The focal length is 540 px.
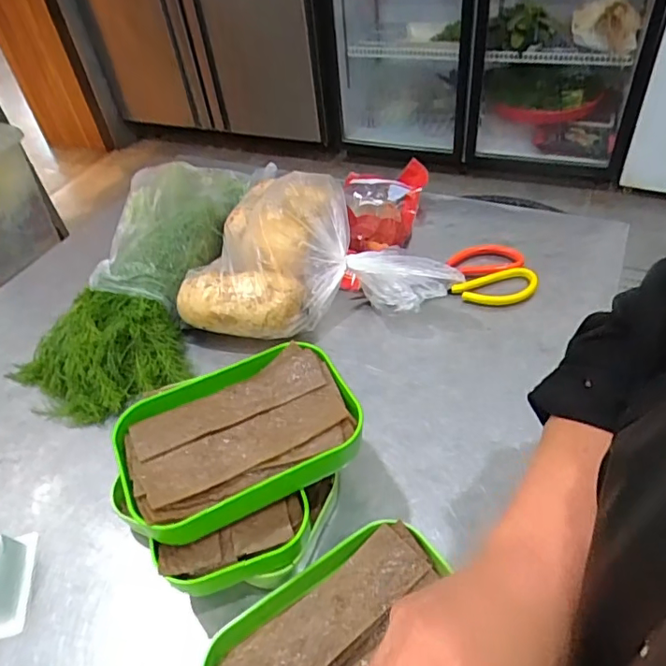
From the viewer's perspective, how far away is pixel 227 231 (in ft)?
2.375

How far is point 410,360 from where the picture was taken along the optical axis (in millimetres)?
608

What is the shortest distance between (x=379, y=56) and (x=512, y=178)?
0.701m

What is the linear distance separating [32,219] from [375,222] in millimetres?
1504

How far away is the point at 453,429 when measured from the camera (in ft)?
1.759

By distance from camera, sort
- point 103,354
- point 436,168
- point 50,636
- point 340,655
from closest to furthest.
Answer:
point 340,655, point 50,636, point 103,354, point 436,168

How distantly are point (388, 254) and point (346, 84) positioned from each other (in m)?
1.944

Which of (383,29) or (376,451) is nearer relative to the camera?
(376,451)

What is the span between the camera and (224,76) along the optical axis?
7.608ft

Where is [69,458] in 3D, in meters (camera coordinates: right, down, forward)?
(-0.268, 0.128, 0.547)

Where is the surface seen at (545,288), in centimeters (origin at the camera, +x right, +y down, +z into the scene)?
(26.1, -5.4, 65.8)

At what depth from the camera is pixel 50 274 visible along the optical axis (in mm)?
798

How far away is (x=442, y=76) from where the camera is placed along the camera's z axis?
85.23 inches

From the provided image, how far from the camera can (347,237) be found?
26.04 inches

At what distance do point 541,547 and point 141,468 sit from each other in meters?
0.286

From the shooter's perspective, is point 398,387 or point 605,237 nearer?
point 398,387

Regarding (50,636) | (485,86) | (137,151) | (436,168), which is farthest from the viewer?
(137,151)

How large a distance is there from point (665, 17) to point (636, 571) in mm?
1763

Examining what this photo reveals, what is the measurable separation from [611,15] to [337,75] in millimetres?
1077

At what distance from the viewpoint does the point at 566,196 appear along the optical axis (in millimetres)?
2096

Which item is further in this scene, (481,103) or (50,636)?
(481,103)

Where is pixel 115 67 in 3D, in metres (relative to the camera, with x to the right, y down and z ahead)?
(-1.007, -1.228, 2.486)

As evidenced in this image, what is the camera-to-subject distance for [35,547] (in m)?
0.479
